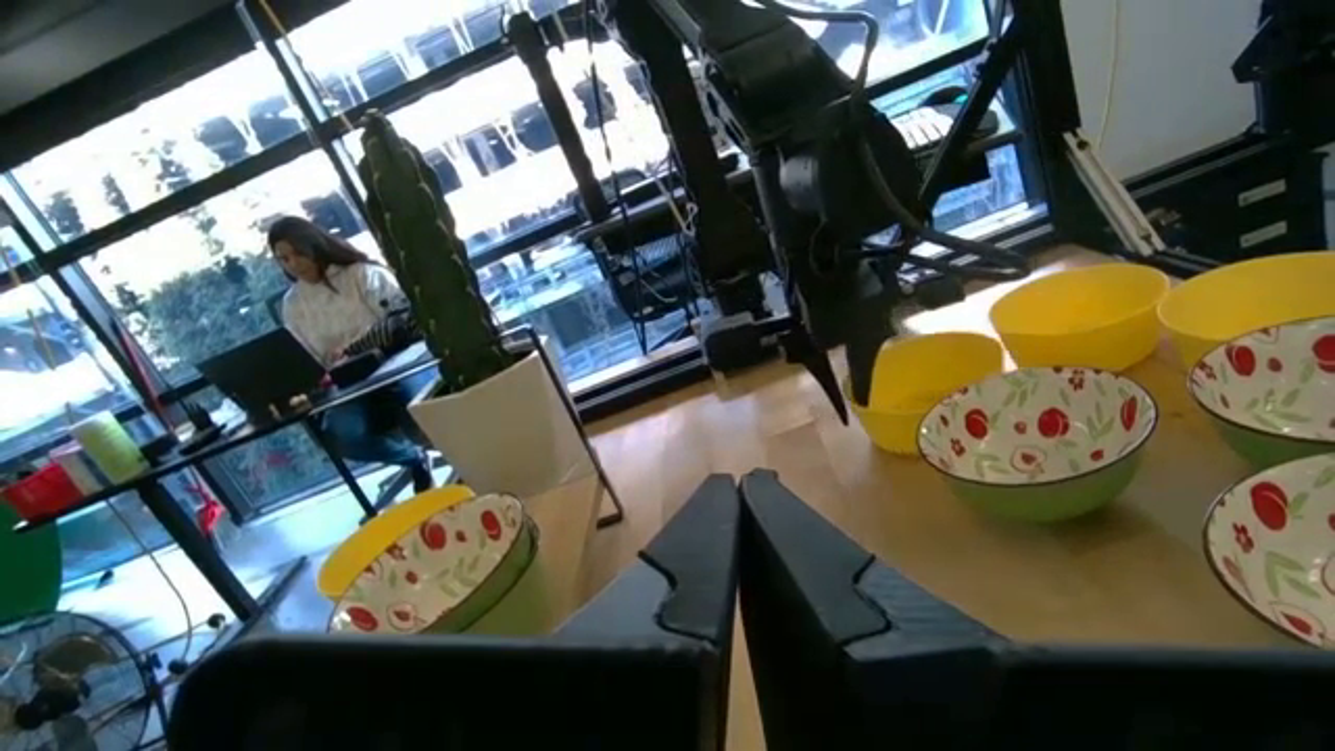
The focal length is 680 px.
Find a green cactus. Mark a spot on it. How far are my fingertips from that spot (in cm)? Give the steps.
Where the fingertips would meet: pixel (736, 500), depth ≈ 11.0 cm
Green cactus: pixel (424, 249), depth ≈ 56.0 cm
Ahead = object depth - fingertip depth = 56.0 - 11.0 = 45.0 cm
Right of the fingertips ≈ -21.8 cm
Down from the fingertips ≈ -13.0 cm
Total distance = √(ahead² + right² + down²) = √(45.0² + (-21.8)² + (-13.0)²) = 51.7 cm
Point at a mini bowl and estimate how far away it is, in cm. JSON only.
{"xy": [1031, 439], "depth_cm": 39.9}
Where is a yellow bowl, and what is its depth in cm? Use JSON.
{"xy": [933, 364], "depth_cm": 50.8}
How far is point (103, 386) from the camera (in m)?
3.276
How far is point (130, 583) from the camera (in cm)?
300.5
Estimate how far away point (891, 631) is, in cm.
5.8
